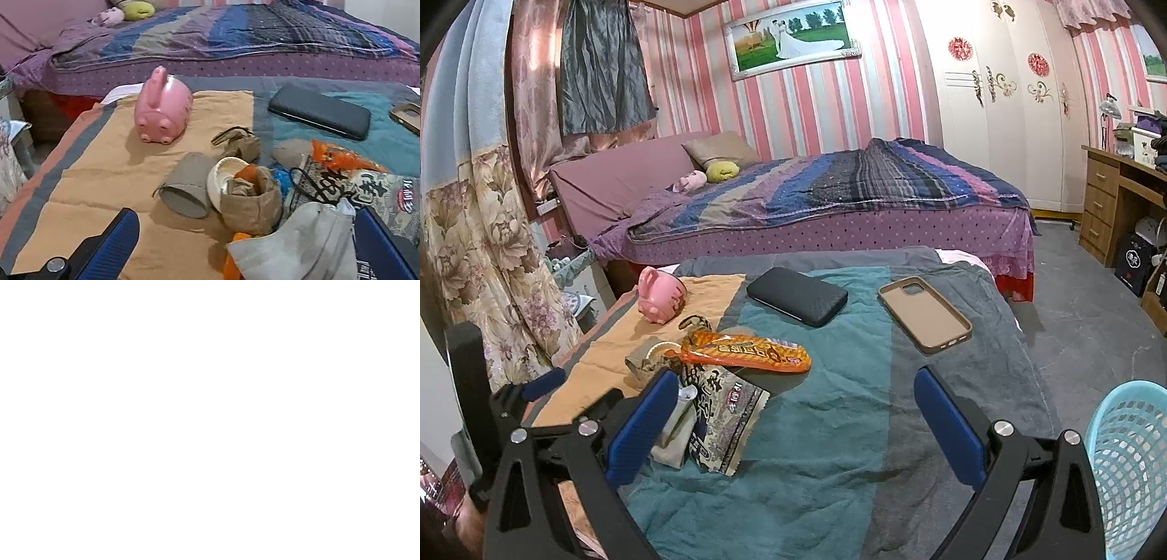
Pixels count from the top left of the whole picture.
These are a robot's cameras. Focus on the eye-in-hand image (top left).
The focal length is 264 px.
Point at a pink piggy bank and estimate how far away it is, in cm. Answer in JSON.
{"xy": [162, 112], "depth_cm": 31.0}
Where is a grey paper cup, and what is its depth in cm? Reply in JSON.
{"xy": [186, 192], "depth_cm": 21.7}
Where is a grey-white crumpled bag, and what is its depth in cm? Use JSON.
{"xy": [301, 270], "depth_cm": 14.8}
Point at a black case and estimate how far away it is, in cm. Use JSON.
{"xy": [320, 116], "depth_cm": 36.5}
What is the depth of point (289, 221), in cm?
17.4
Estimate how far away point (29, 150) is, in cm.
106.5
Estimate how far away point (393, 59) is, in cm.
86.5
